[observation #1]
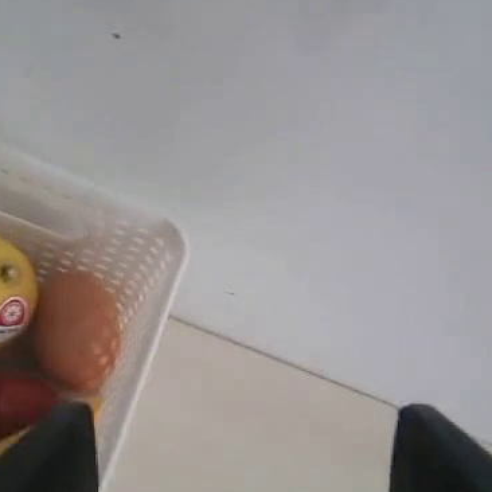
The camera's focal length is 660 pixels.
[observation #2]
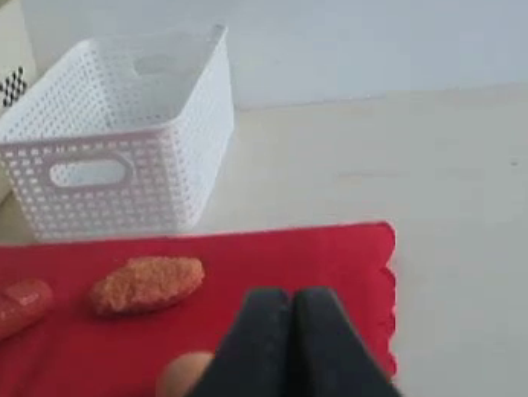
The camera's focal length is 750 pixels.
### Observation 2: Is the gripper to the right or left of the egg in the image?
right

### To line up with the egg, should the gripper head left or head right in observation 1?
left

